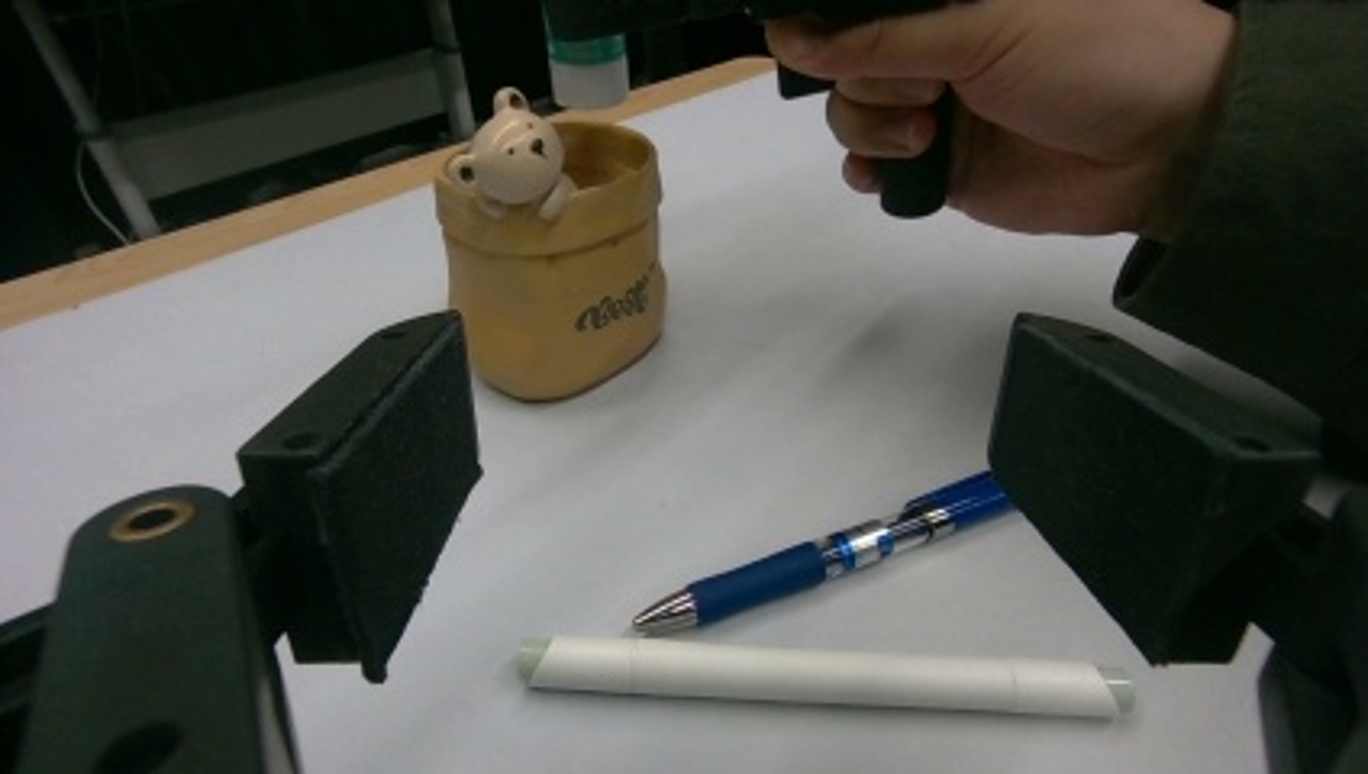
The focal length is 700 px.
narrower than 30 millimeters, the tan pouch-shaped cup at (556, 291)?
No.

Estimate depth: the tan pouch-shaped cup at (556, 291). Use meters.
Around 0.234 meters.

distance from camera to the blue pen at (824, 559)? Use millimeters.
195 millimeters, roughly.

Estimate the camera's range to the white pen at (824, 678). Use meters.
0.168 meters, roughly.

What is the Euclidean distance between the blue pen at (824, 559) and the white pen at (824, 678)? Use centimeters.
It comes to 3.6 centimeters.

